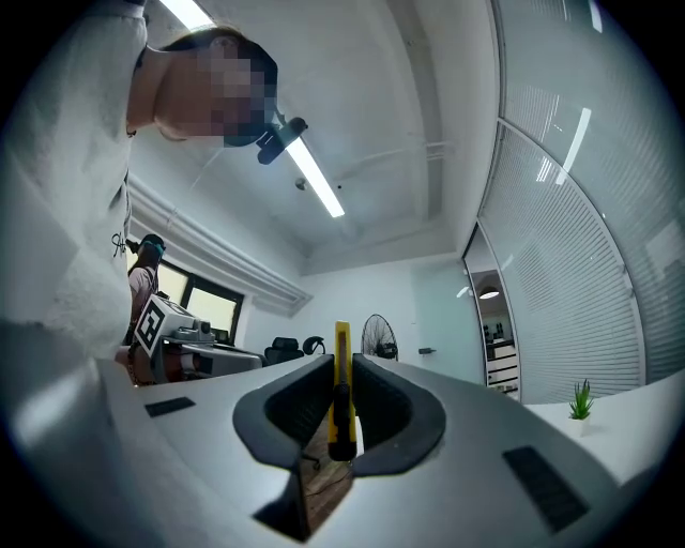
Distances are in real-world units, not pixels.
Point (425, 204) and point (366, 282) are 1.76 m apart.
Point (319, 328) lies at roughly 2.84 m from the camera.
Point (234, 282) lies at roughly 2.27 m from the camera.
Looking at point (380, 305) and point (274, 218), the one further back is point (274, 218).
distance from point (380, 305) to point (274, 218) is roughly 2.58 m
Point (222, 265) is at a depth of 2.01 m.
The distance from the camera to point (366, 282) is 2.85 m.
